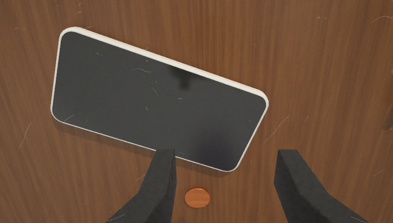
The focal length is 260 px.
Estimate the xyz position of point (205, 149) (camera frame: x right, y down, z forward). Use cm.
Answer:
(0.7, 2.8, 19.4)

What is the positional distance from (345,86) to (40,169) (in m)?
0.243

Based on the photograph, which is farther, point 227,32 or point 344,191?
point 344,191

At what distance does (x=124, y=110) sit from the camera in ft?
0.599

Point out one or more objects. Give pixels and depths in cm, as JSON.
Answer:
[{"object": "phone", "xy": [153, 100], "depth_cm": 17.9}, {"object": "coin", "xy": [197, 197], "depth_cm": 22.2}]

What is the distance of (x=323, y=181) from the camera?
8.46 inches

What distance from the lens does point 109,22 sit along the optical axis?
166 mm

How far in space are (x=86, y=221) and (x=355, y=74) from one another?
0.252 meters

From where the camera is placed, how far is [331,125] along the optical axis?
7.61 inches

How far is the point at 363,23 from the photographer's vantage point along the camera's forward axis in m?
0.164

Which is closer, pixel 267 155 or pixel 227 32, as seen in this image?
pixel 227 32

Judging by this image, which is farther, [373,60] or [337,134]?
[337,134]

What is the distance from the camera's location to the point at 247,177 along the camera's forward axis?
0.215m

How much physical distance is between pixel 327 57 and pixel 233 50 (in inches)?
2.45

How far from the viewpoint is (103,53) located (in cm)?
16.6

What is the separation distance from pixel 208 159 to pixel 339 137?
10.1cm

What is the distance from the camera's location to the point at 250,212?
0.757ft

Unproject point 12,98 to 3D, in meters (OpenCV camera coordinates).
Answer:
(-0.134, -0.009, 0.189)
